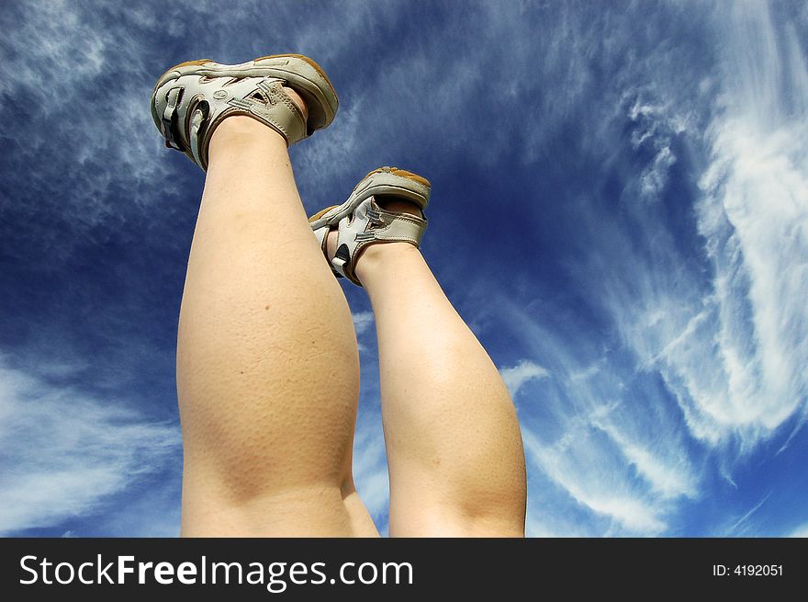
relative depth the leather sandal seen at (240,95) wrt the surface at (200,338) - 21 cm
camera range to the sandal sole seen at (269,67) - 86 cm
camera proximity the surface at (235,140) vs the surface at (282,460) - the surface at (282,460)
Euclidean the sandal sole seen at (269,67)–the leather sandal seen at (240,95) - 7 cm
